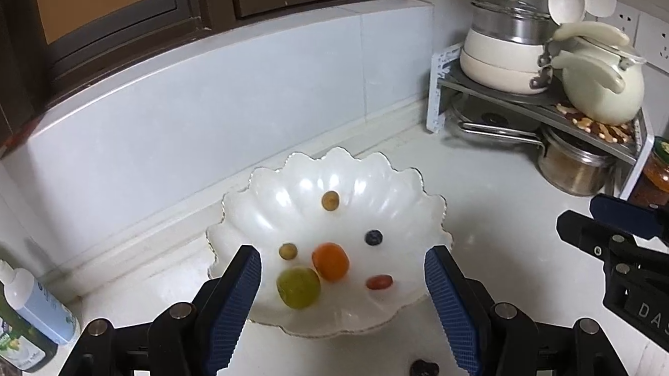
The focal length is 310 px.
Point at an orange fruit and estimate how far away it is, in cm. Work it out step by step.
Pixel: (329, 261)
Endpoints: (321, 243), (340, 280)
Size in pixels = √((340 − 321)² + (280 − 243)²) = 42 px
Actual size ≈ 4.8 cm
Distance = focal length × actual size ÷ size in pixels = 310 × 4.8 ÷ 42 = 35.4 cm
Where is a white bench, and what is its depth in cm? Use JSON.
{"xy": [496, 211], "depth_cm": 42.5}
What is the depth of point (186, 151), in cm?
37.3
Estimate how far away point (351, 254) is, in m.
0.38
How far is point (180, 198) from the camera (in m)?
0.40
